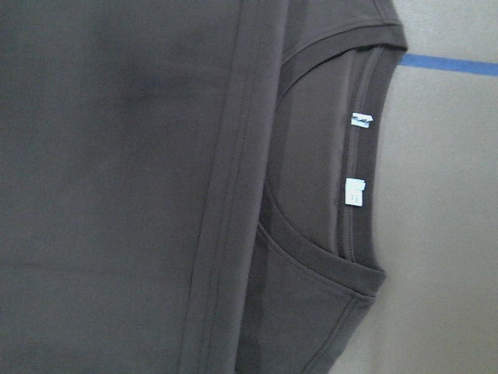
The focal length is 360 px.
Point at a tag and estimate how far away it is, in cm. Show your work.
Pixel: (360, 120)
Opposite edges: (352, 118), (371, 122)
Apparent size = √((371 - 352)² + (122 - 118)²) = 19 px
Actual size ≈ 1.4 cm
Distance = focal length · actual size / apparent size = 360 · 1.4 / 19 = 26.5 cm
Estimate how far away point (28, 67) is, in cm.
28.8
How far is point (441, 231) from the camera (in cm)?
25.1
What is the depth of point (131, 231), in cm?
26.1
